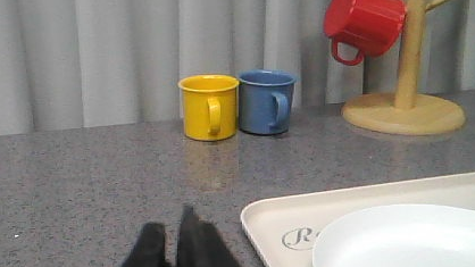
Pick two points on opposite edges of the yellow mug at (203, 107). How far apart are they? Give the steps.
True size ≈ 6.6 cm
Opposite edges: (183, 107), (236, 107)
Size in the image = 236 − 183 = 53 px
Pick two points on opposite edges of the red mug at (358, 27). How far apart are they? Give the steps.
True size ≈ 9.0 cm
Opposite edges: (325, 18), (397, 38)
Size in the image = √((397 − 325)² + (38 − 18)²) = 75 px
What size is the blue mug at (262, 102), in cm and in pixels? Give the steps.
True size ≈ 6.7 cm
Opposite edges: (239, 102), (291, 102)
Size in the image = 291 − 239 = 52 px
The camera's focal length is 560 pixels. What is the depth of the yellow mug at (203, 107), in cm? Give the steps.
Depth = focal length × true size ÷ size in the image = 560 × 6.6 ÷ 53 = 69.7 cm
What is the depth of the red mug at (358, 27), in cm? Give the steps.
Depth = focal length × true size ÷ size in the image = 560 × 9.0 ÷ 75 = 67.2 cm
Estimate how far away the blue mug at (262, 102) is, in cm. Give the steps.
Depth = focal length × true size ÷ size in the image = 560 × 6.7 ÷ 52 = 72.2 cm
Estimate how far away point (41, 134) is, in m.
0.748
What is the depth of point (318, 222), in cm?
48.7
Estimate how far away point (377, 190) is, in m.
0.525
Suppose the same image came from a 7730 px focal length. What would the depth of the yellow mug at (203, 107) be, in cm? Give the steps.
Depth = focal length × true size ÷ size in the image = 7730 × 6.6 ÷ 53 = 962.6 cm
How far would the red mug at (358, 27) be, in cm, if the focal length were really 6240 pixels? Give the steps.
Depth = focal length × true size ÷ size in the image = 6240 × 9.0 ÷ 75 = 748.8 cm
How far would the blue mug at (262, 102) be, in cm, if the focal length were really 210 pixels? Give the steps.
Depth = focal length × true size ÷ size in the image = 210 × 6.7 ÷ 52 = 27.1 cm
